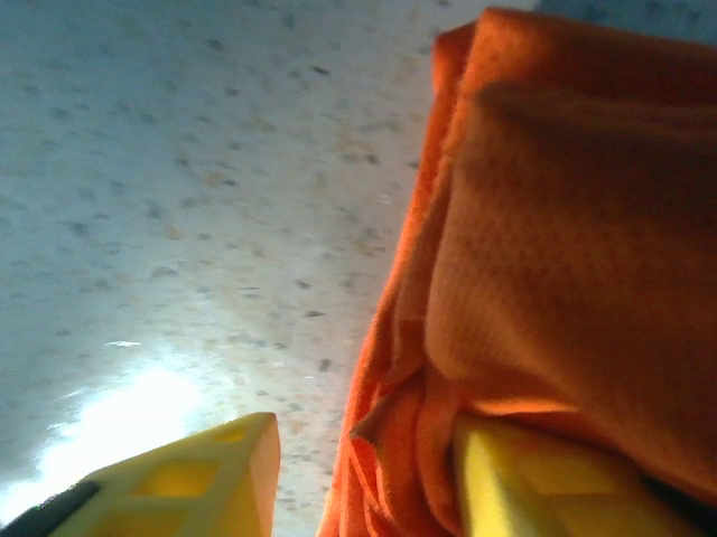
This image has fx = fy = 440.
1. please estimate depth for the point at [233, 150]
No need to be exact.
Close to 0.09 m.
2. Tell me the distance from the viewpoint to the point at [210, 157]. No need to be exact.
Roughly 0.09 m.
3. is the point at [421, 53] behind the point at [375, 289] depth-wise
No.
4. Please compare the point at [331, 361] and the point at [94, 337] and say which is nearer to the camera.
Closer: the point at [331, 361]
